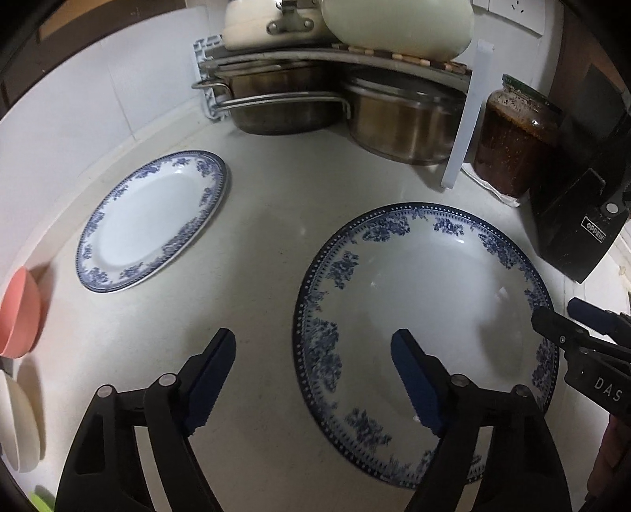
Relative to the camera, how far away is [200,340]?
0.142 meters

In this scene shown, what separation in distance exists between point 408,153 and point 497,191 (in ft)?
0.367

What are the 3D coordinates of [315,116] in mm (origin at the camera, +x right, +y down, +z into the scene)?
(4, -194, 266)

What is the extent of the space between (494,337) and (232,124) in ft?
1.378

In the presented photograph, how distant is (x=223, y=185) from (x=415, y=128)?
19.7cm

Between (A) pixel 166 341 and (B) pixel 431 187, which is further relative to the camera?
(B) pixel 431 187

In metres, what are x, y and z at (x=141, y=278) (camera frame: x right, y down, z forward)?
(-0.135, 0.008, 0.157)

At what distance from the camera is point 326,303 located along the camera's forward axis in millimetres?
143

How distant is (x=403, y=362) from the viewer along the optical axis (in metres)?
0.090

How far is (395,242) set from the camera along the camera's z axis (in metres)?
0.170

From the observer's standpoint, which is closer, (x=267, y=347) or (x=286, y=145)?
(x=267, y=347)

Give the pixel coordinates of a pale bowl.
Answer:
(21, 425)

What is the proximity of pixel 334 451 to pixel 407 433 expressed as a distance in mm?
42

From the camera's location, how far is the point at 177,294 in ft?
0.531

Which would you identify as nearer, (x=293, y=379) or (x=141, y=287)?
(x=293, y=379)

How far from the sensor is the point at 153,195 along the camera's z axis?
0.232m

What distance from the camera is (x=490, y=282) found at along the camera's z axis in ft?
0.495

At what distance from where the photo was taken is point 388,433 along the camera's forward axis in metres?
0.102
